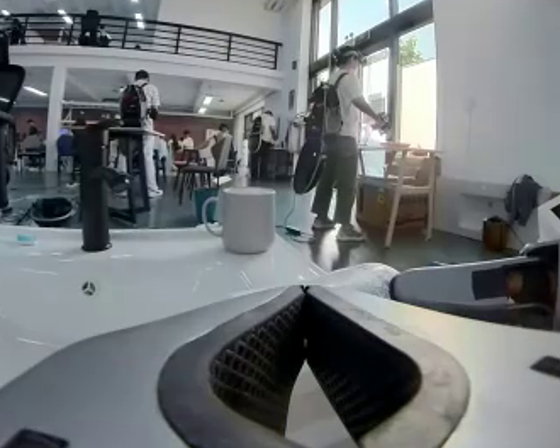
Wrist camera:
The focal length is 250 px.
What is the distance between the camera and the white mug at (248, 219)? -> 0.396 meters
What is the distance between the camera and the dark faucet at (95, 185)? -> 0.344 meters
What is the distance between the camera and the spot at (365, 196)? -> 2.611 meters
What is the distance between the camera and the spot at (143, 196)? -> 2.415 meters
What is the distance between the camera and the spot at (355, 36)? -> 3.725 meters
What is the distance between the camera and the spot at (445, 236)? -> 2.232 meters
